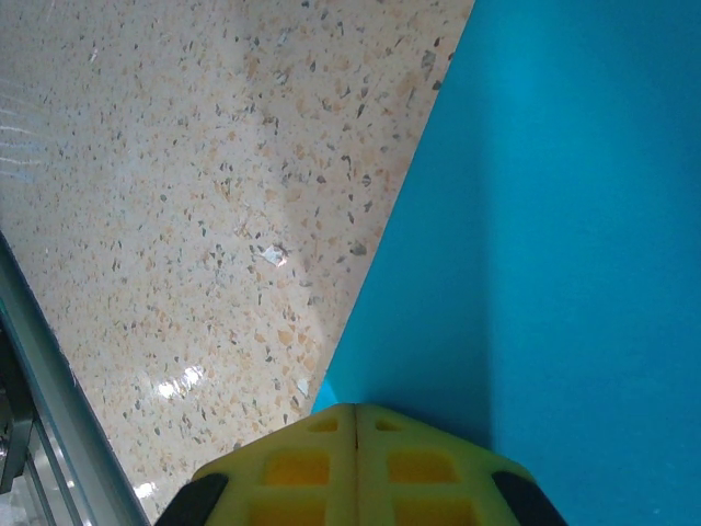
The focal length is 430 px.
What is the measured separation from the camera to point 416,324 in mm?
86

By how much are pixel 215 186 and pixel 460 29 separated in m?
0.084

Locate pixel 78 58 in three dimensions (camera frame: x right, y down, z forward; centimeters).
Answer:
(-13.4, -10.2, 20.7)

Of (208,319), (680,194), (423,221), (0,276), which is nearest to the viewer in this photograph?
(680,194)

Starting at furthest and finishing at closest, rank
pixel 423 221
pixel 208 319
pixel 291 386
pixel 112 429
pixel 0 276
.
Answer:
1. pixel 0 276
2. pixel 112 429
3. pixel 208 319
4. pixel 291 386
5. pixel 423 221

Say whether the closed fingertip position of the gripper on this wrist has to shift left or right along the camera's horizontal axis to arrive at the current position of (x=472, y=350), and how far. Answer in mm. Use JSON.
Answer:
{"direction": "right", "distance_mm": 21}

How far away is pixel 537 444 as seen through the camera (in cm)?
7.2

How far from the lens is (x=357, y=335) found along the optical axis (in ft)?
0.312

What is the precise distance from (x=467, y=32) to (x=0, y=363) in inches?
12.51

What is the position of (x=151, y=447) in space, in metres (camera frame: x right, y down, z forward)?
(-0.075, 0.067, 0.159)

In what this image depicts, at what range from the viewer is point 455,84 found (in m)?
0.080

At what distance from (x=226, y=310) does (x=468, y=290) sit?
7.8 cm

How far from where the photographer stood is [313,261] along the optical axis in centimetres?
10.6

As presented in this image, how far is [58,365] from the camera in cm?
23.5

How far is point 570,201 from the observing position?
68mm

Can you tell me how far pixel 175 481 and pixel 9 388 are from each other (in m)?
0.176

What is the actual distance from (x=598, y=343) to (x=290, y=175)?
7.9 centimetres

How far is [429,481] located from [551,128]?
0.203 feet

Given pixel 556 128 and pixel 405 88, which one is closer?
pixel 556 128

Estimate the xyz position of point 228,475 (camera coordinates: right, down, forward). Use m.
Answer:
(-0.019, 0.031, 0.064)

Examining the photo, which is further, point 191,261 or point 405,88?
point 191,261

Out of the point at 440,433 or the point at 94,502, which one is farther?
the point at 94,502

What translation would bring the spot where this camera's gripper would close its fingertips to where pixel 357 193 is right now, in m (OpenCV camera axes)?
(0.000, -0.051, 0.005)

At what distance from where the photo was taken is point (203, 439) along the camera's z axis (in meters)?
0.137

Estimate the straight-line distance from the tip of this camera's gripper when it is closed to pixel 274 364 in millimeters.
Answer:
33

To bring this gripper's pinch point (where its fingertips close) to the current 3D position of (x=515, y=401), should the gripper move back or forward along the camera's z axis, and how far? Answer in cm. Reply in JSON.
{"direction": "back", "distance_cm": 1.9}

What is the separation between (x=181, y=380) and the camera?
0.477 ft
